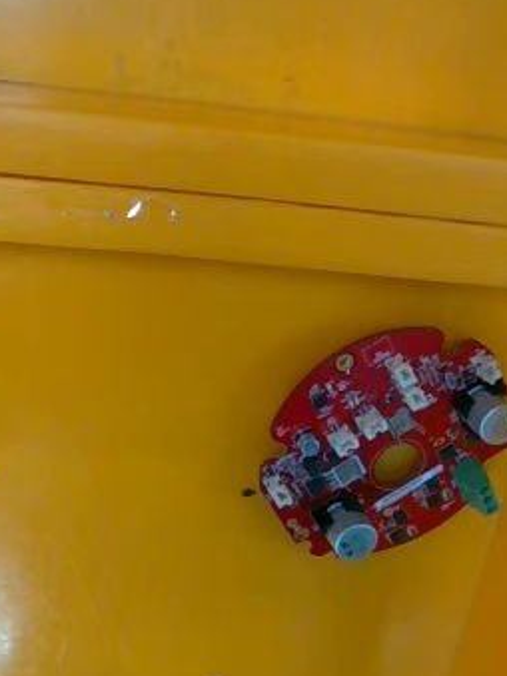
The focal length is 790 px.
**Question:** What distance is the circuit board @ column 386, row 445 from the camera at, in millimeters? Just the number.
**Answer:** 280

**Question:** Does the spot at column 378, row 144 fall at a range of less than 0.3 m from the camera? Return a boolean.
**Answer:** true

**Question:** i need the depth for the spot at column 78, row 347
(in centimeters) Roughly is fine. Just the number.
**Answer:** 26

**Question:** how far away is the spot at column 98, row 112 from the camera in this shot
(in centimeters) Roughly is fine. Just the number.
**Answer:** 19

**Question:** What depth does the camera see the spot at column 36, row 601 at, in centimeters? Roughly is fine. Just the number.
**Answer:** 28

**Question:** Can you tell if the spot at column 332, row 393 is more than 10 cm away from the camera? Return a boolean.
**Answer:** true

